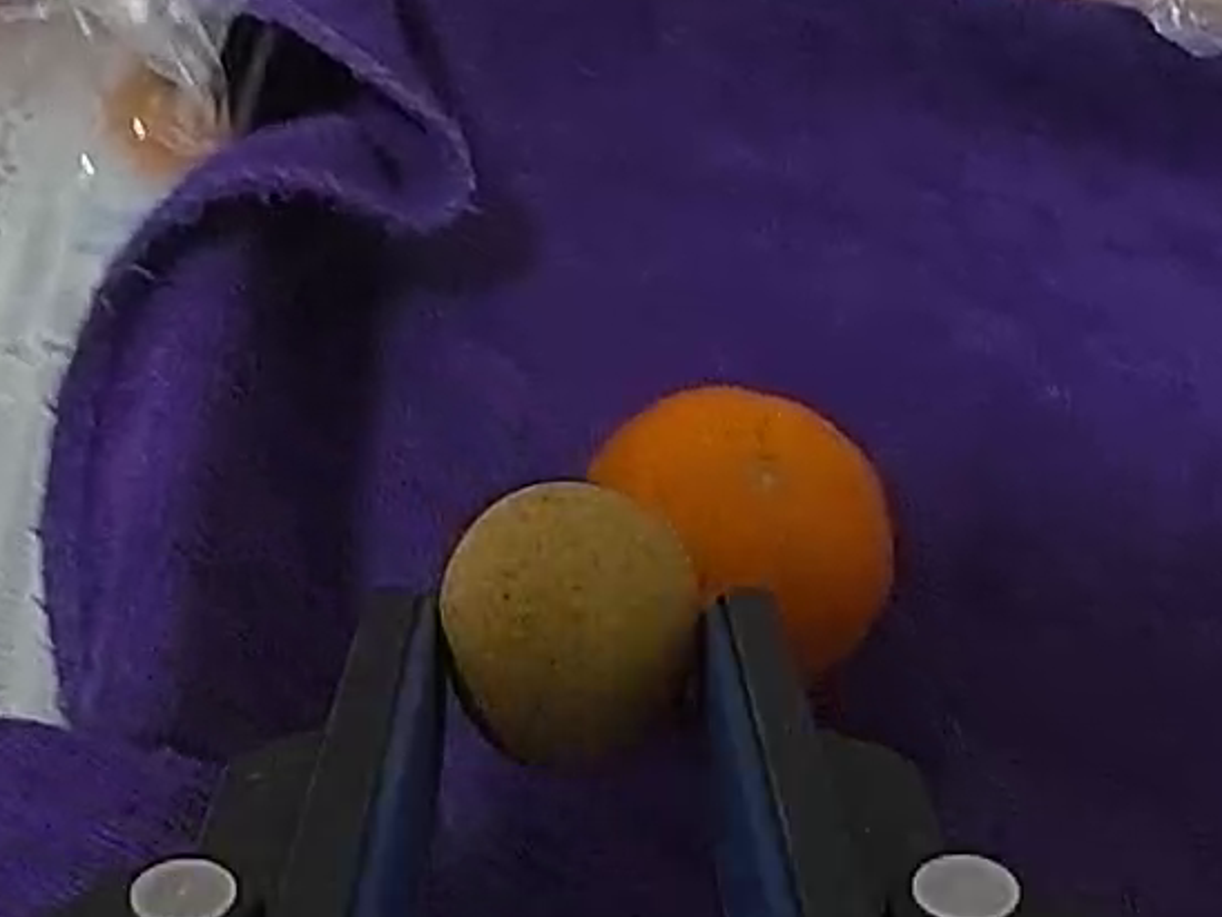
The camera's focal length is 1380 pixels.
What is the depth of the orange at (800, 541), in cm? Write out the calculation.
Physical size ≈ 3.7 cm
Opposite edges: (661, 402), (875, 617)
Size in pixels = √((875 - 661)² + (617 - 402)²) = 303 px
Distance = focal length × physical size / size in pixels = 1380 × 3.7 / 303 = 16.9 cm
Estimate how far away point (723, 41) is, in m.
0.26
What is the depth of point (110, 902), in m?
0.07
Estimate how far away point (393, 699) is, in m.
0.10
